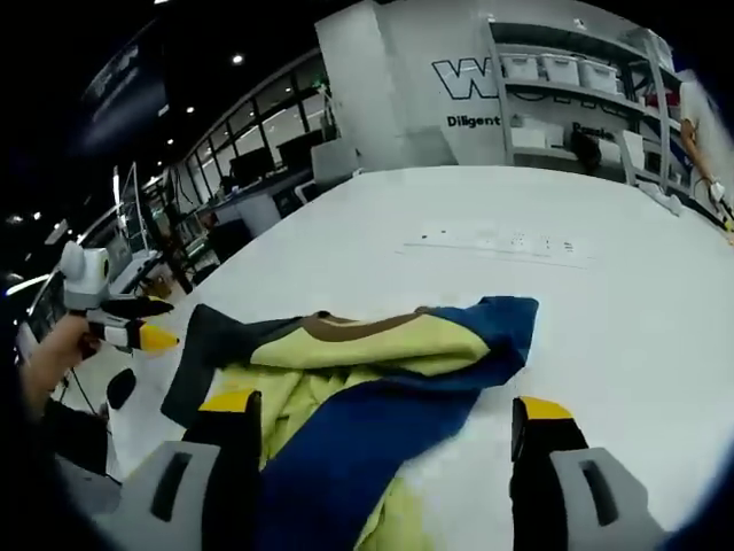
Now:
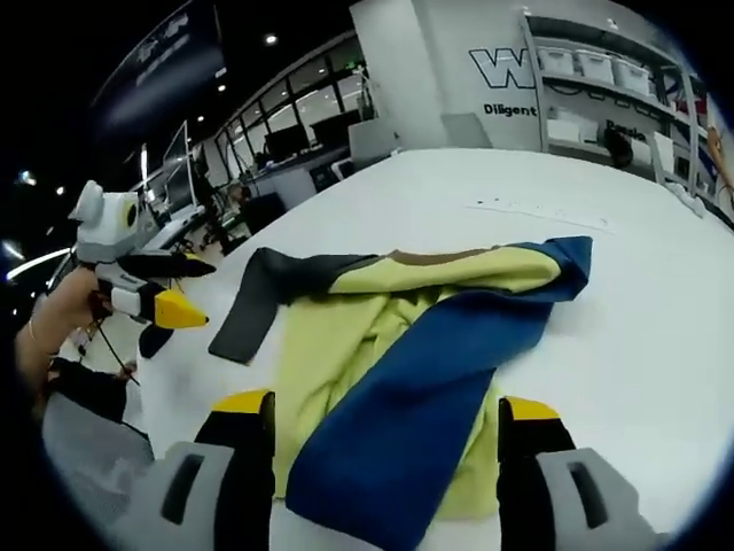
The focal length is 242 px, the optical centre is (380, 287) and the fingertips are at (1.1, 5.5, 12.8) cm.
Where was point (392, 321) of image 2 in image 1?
[305, 400]
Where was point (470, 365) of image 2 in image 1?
[374, 461]
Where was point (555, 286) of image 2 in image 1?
[484, 366]
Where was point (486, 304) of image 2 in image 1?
[397, 393]
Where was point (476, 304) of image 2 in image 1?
[385, 393]
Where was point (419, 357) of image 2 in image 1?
[318, 451]
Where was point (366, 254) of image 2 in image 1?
[290, 317]
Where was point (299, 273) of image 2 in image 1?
[230, 337]
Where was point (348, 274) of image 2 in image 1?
[265, 347]
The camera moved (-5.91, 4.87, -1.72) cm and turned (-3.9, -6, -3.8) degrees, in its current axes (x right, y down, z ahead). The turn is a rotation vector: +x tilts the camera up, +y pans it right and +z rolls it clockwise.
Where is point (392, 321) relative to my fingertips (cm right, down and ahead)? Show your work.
Match in image 1: (305, 400)
Lens distortion: too large to triangulate
Estimated depth: about 21.0 cm
Right of the camera: about 1.1 cm
Down from the camera: about 3.1 cm
Offset = (right, down, depth) - fingertips = (1.1, 3.1, 21.0) - (1.1, 5.5, 12.8) = (0.0, -2.4, 8.2) cm
Would closing now pinch that exact spot? no
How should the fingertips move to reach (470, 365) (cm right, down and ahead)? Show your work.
Match in image 1: (374, 461)
Lens distortion: too large to triangulate
Estimated depth: about 14.7 cm
Right of the camera: about 6.0 cm
Down from the camera: about 5.2 cm
Offset = (right, down, depth) - fingertips = (6.0, 5.2, 14.7) - (1.1, 5.5, 12.8) = (4.9, -0.3, 1.9) cm
Would closing now pinch that exact spot? no
